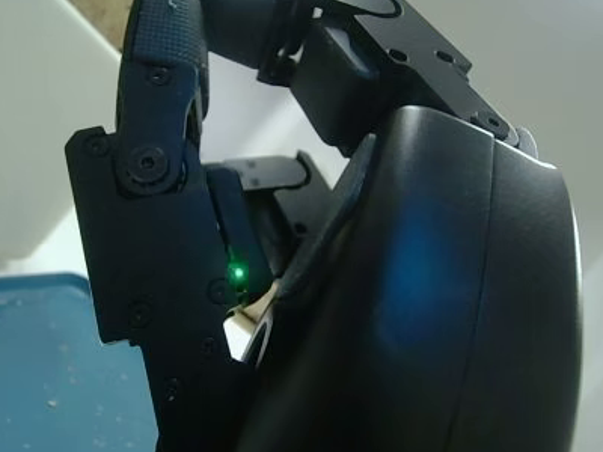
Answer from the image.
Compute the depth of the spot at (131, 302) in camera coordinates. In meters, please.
I'd say 0.070m.

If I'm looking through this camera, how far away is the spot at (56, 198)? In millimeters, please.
About 282mm.

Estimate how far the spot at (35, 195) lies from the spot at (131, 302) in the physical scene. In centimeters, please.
That's roughly 24.4cm.

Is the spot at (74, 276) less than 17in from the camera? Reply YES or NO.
YES

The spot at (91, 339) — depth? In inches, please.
Maybe 11.3in.

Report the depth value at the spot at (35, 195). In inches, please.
About 10.6in from the camera.

